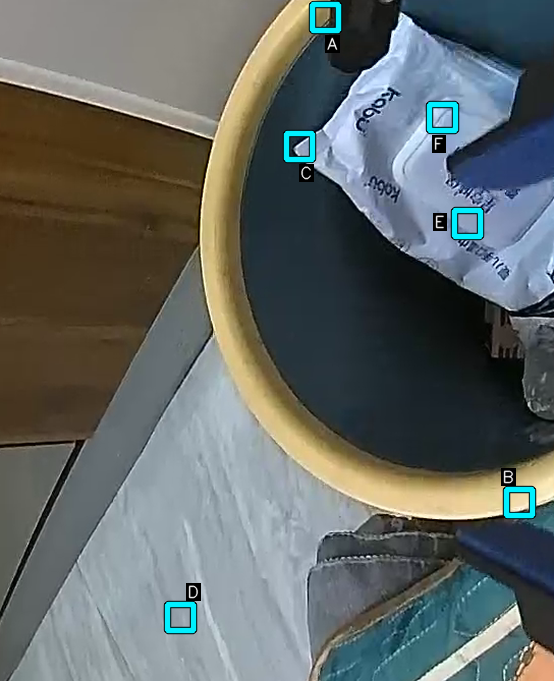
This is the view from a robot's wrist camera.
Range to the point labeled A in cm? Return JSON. {"estimate_cm": 28.7}
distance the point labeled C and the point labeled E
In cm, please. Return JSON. {"estimate_cm": 11.2}
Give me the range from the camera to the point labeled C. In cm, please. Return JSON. {"estimate_cm": 33.8}
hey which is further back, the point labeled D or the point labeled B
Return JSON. {"estimate": "point labeled D"}
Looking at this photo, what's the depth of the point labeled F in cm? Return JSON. {"estimate_cm": 32.2}
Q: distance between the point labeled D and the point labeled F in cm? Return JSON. {"estimate_cm": 69.6}
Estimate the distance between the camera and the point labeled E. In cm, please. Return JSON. {"estimate_cm": 36.2}
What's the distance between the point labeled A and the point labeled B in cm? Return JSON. {"estimate_cm": 24.4}
